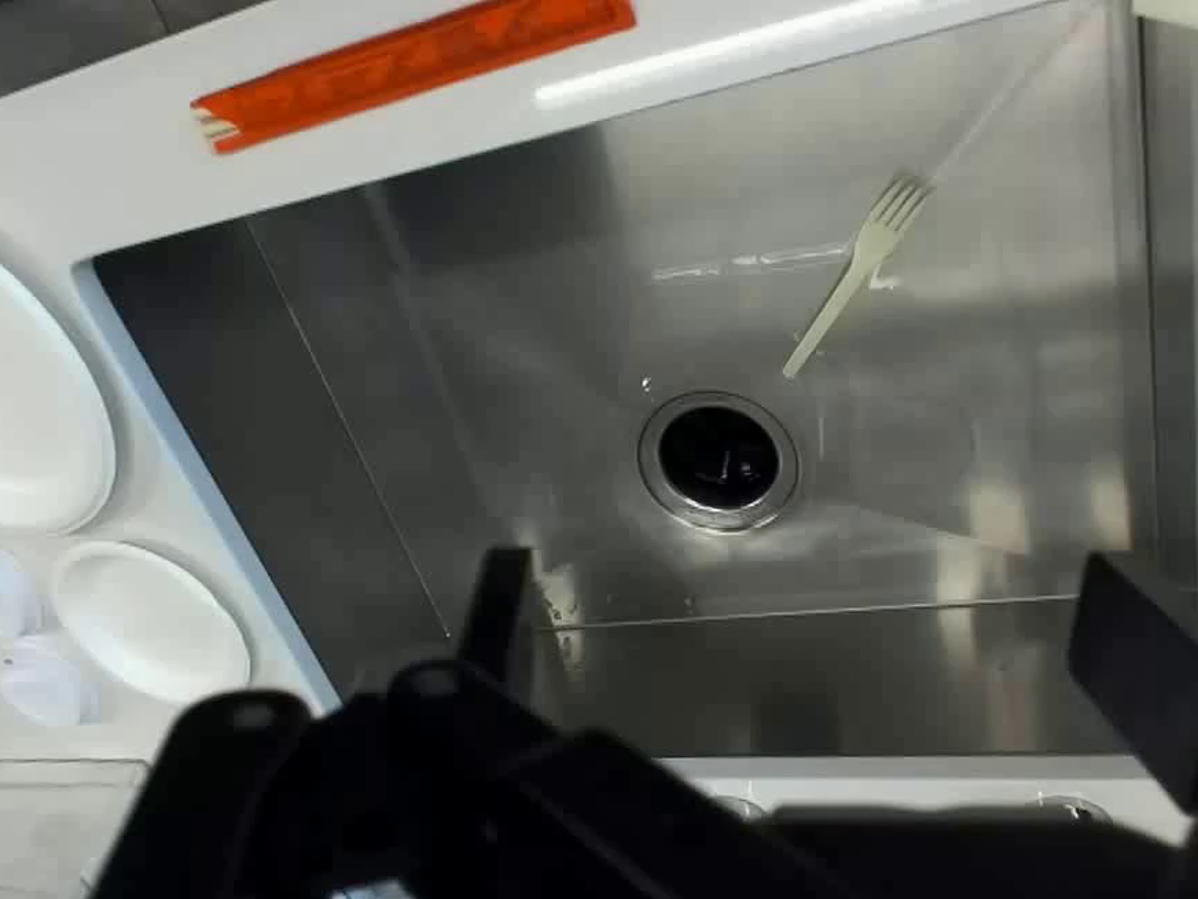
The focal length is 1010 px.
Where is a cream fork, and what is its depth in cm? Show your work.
Pixel: (853, 275)
Opposite edges: (791, 376), (915, 177)
Apparent size = sqrt((915 - 791)^2 + (376 - 177)^2) = 234 px
True size ≈ 15.4 cm
Distance from the camera = focal length * true size / apparent size = 1010 * 15.4 / 234 = 66.5 cm
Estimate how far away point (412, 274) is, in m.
0.728
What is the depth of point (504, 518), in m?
0.848
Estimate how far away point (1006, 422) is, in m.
0.655
